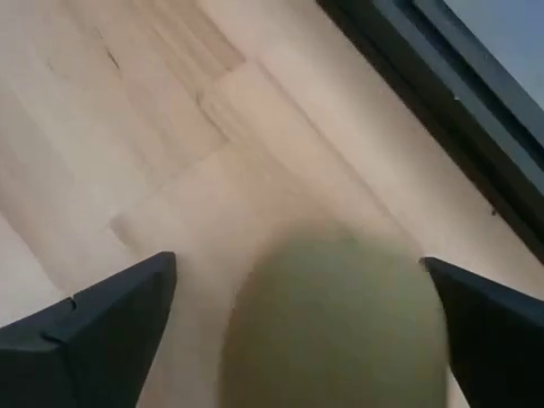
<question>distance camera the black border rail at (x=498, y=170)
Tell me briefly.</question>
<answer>Close to 12.2 cm.</answer>
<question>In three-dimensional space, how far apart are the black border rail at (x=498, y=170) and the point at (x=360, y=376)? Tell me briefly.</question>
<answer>~8.0 cm</answer>
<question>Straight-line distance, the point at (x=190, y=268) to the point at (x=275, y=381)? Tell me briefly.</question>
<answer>Estimated: 4.2 cm.</answer>
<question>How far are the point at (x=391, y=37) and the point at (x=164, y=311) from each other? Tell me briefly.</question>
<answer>My estimate is 11.3 cm.</answer>
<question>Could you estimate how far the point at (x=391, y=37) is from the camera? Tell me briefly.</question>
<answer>That's 12.6 cm.</answer>
